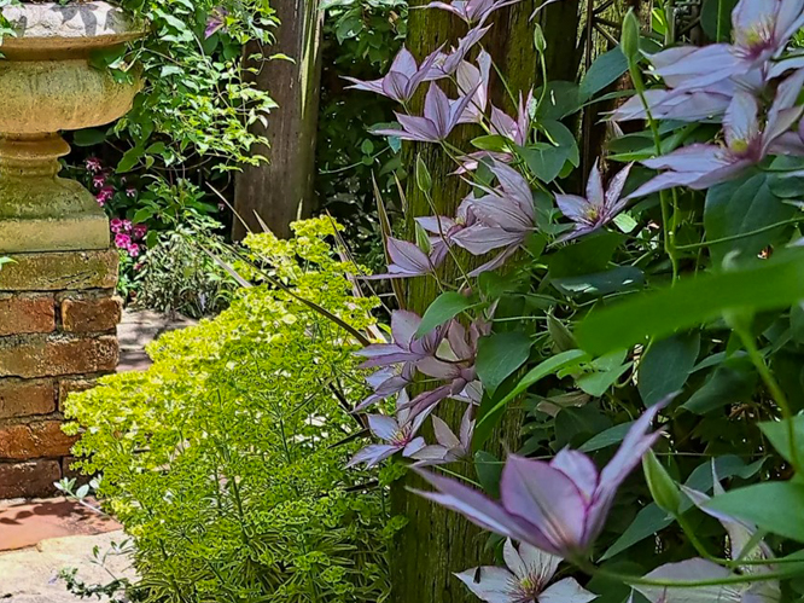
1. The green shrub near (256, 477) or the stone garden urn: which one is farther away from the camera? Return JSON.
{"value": "stone garden urn"}
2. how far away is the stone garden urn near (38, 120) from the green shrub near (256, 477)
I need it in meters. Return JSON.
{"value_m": 1.2}
